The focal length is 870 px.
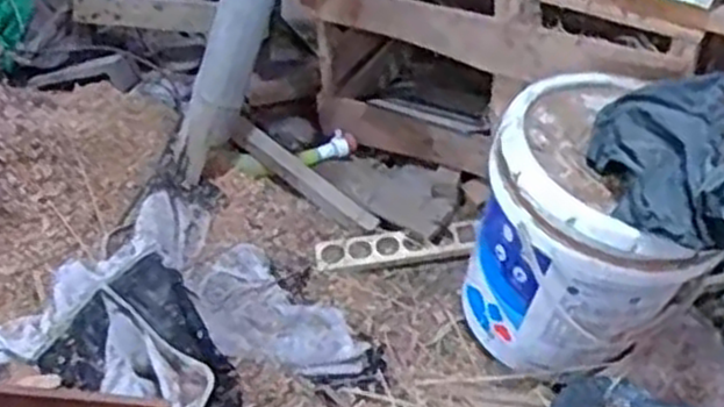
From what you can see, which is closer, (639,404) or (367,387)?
(639,404)

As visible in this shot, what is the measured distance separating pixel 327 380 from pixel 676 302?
1.562ft

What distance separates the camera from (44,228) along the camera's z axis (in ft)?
4.262

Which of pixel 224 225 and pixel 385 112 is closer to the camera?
pixel 224 225

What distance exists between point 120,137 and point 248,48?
258 millimetres

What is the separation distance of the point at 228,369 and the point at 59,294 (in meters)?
0.241

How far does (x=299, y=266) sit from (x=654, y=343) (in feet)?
1.715

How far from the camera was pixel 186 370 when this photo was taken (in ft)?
3.492

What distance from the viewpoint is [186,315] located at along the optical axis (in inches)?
43.66

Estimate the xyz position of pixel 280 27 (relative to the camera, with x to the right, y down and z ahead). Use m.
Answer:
(-0.159, -0.340, 1.660)

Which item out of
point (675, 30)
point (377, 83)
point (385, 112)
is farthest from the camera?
point (377, 83)

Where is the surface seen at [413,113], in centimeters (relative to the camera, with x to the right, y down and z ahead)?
(8.9, -16.0, 154.3)

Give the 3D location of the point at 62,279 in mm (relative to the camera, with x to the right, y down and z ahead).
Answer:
(-395, 100, 1129)

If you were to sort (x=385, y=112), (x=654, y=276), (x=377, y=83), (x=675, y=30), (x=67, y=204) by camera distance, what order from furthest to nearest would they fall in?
(x=377, y=83) → (x=385, y=112) → (x=67, y=204) → (x=675, y=30) → (x=654, y=276)

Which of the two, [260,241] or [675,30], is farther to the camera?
[260,241]

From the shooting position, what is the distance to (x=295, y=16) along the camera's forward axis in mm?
1744

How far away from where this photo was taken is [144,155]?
1368 millimetres

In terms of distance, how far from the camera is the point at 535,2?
4.054 feet

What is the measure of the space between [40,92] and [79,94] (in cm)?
7.0

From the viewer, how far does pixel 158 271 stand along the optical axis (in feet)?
3.679

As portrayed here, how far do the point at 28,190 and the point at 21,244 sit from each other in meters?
0.086

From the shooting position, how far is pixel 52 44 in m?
1.621

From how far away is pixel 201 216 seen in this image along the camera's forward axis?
1.328 meters
